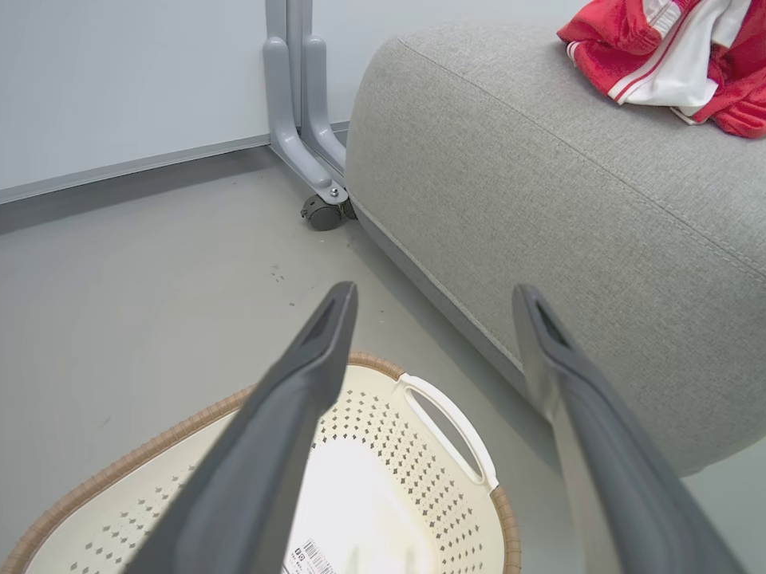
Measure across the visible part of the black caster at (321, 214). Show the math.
Real size ~ 6.5 cm
Opposite edges: (303, 206), (340, 224)
Size in pixels = sqrt((340 - 303)**2 + (224 - 206)**2) = 41 px
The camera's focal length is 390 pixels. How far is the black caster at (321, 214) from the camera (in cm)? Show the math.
Depth = focal length * real size / size in pixels = 390 * 6.5 / 41 = 61.8 cm
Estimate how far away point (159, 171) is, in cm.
67.4
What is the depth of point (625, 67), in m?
0.336
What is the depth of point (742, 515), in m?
0.463
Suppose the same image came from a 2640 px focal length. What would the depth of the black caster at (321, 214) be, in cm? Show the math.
Depth = focal length * real size / size in pixels = 2640 * 6.5 / 41 = 418.5 cm
